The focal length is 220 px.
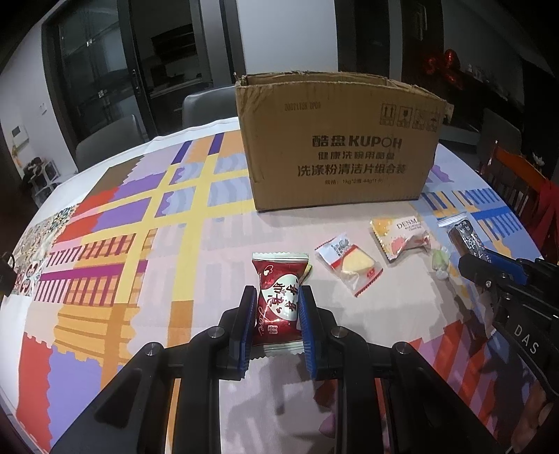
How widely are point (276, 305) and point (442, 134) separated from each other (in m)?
2.85

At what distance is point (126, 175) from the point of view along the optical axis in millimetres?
425

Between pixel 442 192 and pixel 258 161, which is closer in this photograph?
pixel 258 161

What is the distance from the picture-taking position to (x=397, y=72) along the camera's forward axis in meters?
1.65

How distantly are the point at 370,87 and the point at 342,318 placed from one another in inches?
8.41

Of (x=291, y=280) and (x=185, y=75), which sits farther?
(x=185, y=75)

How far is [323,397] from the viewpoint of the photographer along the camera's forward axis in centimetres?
12.7

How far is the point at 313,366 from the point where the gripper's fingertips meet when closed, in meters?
0.07

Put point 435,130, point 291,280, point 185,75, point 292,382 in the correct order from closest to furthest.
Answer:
point 291,280
point 292,382
point 435,130
point 185,75

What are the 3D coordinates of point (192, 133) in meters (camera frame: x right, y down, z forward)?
(-0.251, -0.309, 0.550)

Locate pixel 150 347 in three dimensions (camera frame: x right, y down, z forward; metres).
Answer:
(-0.046, 0.040, 0.061)

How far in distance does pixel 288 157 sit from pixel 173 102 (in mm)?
3517

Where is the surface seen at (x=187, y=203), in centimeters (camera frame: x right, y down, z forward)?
(-13.4, -5.2, 30.2)

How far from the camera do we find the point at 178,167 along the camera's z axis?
396 millimetres

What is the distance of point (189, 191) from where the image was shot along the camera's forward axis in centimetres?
32.3

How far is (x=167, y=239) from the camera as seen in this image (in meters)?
0.25

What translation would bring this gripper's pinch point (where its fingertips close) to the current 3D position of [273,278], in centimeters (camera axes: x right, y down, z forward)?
(-0.2, -1.2, -1.2)

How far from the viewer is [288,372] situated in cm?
14.4

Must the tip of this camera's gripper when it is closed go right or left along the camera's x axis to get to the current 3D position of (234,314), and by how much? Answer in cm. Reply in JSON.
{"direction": "left", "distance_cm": 1.8}

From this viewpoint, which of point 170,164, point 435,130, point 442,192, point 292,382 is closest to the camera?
point 292,382

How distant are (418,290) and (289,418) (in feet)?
0.54

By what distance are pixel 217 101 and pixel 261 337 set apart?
0.72m

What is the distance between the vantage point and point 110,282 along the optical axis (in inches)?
8.37

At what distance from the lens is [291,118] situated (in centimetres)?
17.8

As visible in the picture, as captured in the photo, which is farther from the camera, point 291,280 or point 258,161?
point 258,161

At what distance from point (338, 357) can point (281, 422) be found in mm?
109

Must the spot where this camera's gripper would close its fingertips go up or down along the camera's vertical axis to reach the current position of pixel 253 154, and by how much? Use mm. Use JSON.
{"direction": "up", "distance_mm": 119}
